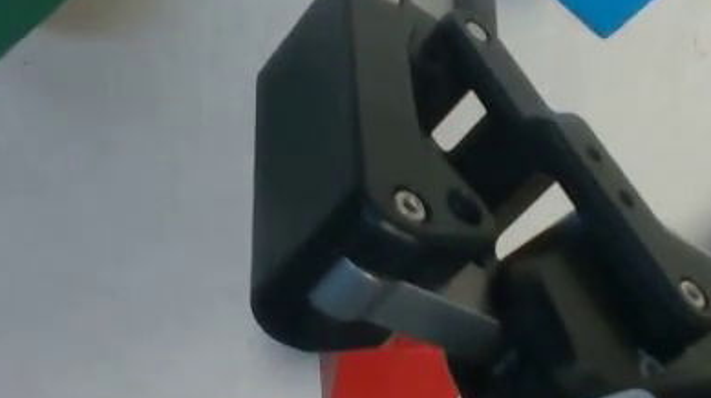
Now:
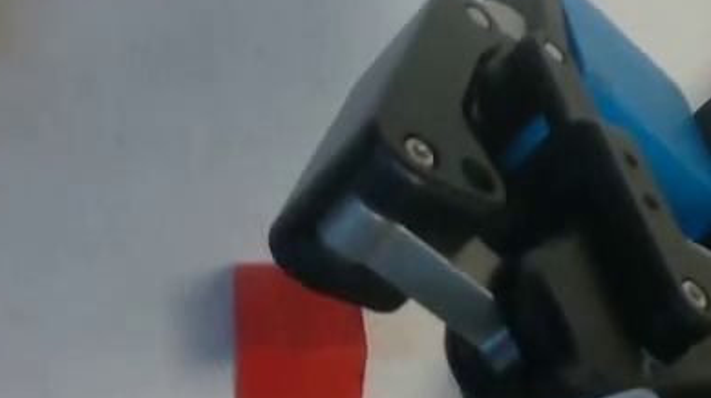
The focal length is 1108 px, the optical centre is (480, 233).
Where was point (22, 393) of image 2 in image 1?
[106, 374]
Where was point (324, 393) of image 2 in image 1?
[422, 392]
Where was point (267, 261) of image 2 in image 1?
hidden
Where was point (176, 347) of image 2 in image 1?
[266, 337]
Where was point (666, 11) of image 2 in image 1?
out of view
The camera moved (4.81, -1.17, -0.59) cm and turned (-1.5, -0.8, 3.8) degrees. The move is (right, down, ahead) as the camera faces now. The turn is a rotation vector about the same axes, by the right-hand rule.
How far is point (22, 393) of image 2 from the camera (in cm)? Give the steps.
Same point in image 1: (106, 374)
Lens distortion: small
Corrected for the turn = (106, 374) rotated by (1.5, 0.8, -3.8) degrees = (133, 368)
Shift in x = 133 − 22 = 111 px
Pixels from centre = 133 − 480 = -347 px
Depth = (focal length × move right − pixels from centre × move ahead) ÷ shift = (1108 × 4.81 − (-347) × (-0.59)) ÷ 111 = (5329.48 − 204.73) ÷ 111 = 5124.75 ÷ 111 = 46.2 cm
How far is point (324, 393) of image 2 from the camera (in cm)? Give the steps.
Same point in image 1: (422, 392)
Lens distortion: small
Corrected for the turn = (422, 392) rotated by (1.5, 0.8, -3.8) degrees = (447, 365)
Shift in x = 447 − 324 = 123 px
Pixels from centre = 447 − 480 = -33 px
Depth = (focal length × move right − pixels from centre × move ahead) ÷ shift = (1108 × 4.81 − (-33) × (-0.59)) ÷ 123 = (5329.48 − 19.47) ÷ 123 = 5310.01 ÷ 123 = 43.2 cm
